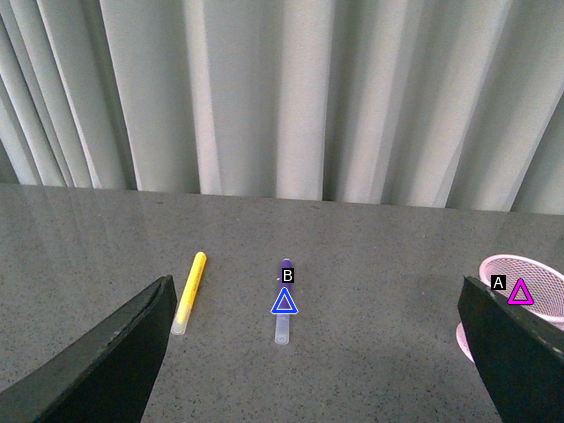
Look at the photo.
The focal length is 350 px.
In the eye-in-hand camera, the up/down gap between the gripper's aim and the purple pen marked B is 23.5 centimetres down.
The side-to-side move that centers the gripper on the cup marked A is 23.7 centimetres right.
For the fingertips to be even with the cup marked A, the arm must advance 19.5 centimetres.
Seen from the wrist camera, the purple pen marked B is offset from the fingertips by 0.6 centimetres left.
